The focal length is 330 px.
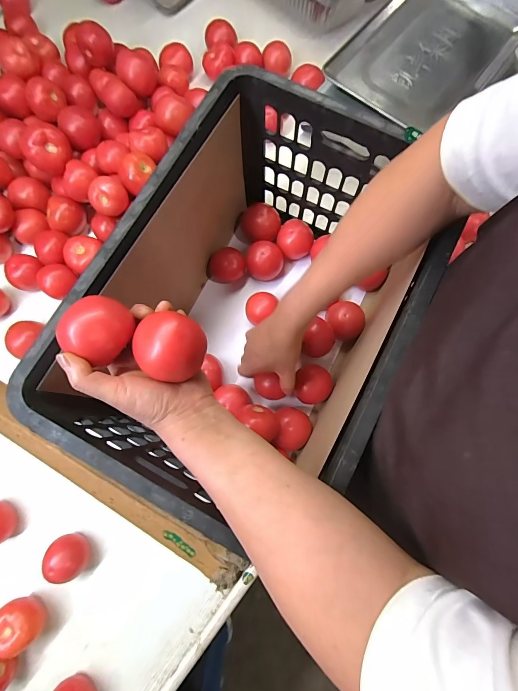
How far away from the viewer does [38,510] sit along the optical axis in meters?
0.541

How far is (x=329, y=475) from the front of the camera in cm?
31.0

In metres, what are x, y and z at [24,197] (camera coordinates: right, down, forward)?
(-0.433, -0.272, 0.616)

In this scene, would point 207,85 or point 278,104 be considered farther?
point 207,85

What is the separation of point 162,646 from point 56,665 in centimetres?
16.3

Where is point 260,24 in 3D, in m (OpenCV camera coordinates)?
(0.004, -0.767, 0.800)

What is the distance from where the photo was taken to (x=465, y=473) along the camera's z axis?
18.2cm

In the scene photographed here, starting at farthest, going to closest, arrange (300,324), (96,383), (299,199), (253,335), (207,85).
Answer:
1. (207,85)
2. (299,199)
3. (253,335)
4. (300,324)
5. (96,383)

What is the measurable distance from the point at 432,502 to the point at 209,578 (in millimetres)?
433

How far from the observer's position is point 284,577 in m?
0.232

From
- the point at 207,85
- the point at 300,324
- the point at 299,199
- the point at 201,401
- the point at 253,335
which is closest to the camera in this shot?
the point at 201,401

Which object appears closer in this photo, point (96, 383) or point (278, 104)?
point (96, 383)

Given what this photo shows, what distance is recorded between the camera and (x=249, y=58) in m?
0.686

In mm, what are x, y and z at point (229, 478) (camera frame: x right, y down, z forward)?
(-24, 111, 268)

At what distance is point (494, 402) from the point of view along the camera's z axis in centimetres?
17.9

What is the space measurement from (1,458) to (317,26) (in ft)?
3.577

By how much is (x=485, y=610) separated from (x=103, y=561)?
54.2cm

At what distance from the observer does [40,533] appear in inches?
20.87

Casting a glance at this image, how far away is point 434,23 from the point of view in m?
0.606

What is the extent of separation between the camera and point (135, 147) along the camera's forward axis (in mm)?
591

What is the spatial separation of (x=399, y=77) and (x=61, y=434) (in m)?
0.751

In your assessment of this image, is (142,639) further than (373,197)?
Yes

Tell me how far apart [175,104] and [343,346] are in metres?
0.532
